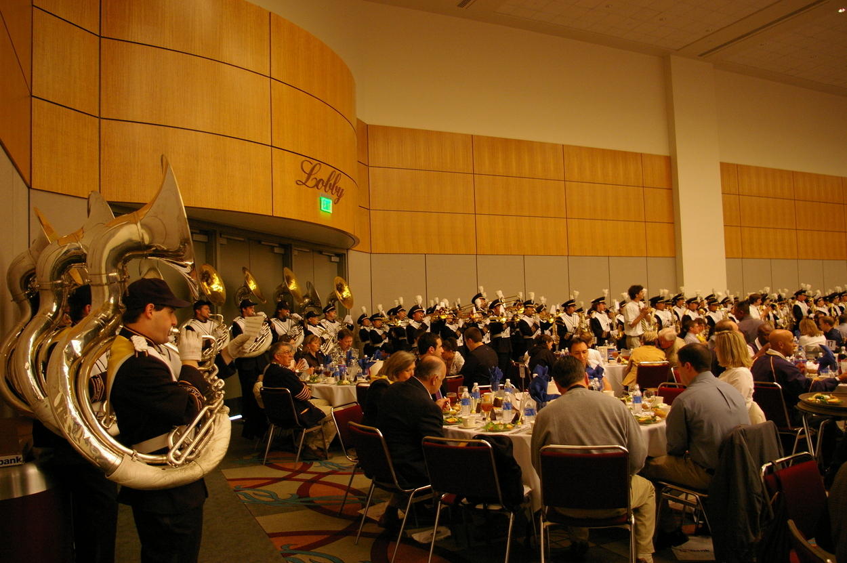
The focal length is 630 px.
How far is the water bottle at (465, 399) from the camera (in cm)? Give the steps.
Endpoints: (465, 387), (465, 415)
Real size ≈ 21.7 cm
Size in pixels = 415 − 387 = 28 px
Depth = focal length × real size ÷ size in pixels = 630 × 21.7 ÷ 28 = 488.2 cm
